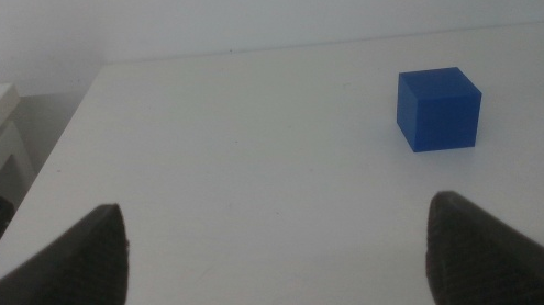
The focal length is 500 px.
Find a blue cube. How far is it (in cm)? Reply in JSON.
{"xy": [439, 97], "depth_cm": 37.7}
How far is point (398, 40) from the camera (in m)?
0.613
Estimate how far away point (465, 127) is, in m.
0.393
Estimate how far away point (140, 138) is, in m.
0.467
